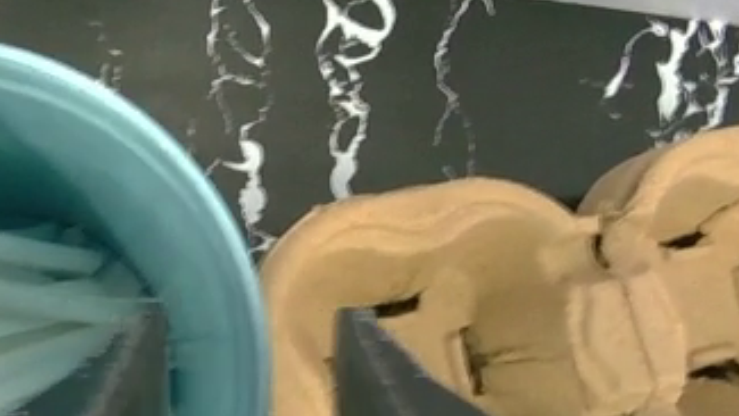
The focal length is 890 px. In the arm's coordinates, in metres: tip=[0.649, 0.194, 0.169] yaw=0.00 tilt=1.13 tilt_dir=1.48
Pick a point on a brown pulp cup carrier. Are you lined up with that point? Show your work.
Brown pulp cup carrier: pixel (733, 310)
Going straight down, the gripper lands at: (248, 327)
Offset right in the picture ≈ 0.189 m
Offset up in the picture ≈ 0.023 m
Picture right, in the arm's axes = (cos(yaw), sin(yaw)) = (cos(0.00), sin(0.00)) = (1.000, 0.000)
Picture up, in the arm's axes = (-sin(yaw), cos(yaw)) = (0.000, 1.000)
Move = offset right * picture right + offset up * picture up = 0.189 * (1.000, 0.000) + 0.023 * (0.000, 1.000) = (0.189, 0.023) m
Goal = tip + move = (0.649, 0.194) + (0.189, 0.023) = (0.838, 0.217) m
Length of the move = sqrt(0.189^2 + 0.023^2) = 0.190 m
Lined up (within 0.02 m)? 0.190 >= 0.02, so no
